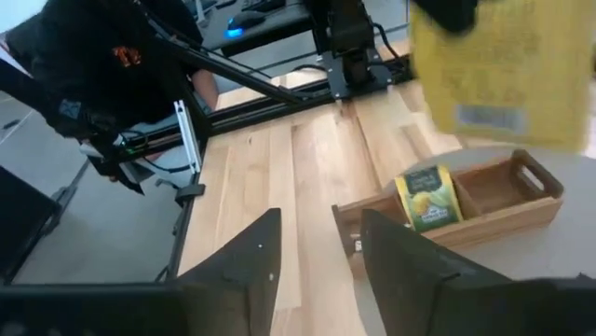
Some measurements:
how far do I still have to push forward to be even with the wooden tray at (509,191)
257 mm
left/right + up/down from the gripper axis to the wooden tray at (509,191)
266 mm right / 106 mm down
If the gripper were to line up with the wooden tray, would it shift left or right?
Right
